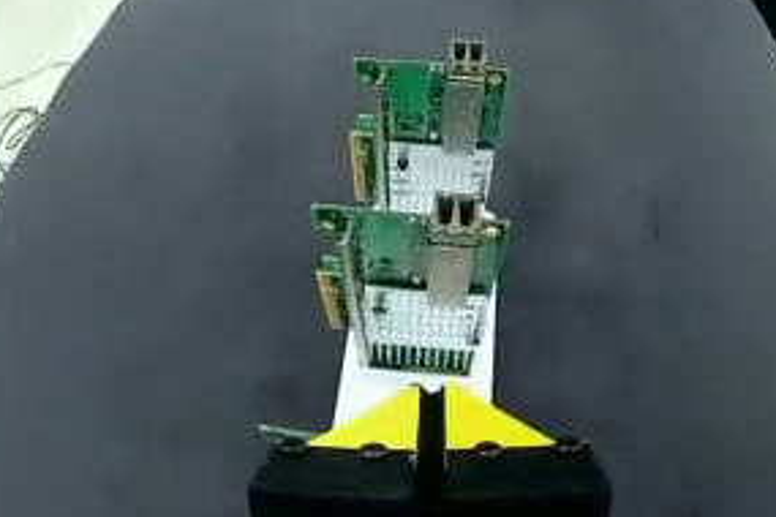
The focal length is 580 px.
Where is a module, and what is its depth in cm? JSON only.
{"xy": [426, 145], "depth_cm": 26.2}
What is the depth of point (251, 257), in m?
0.337
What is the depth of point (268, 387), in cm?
28.6
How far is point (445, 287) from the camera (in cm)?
20.6
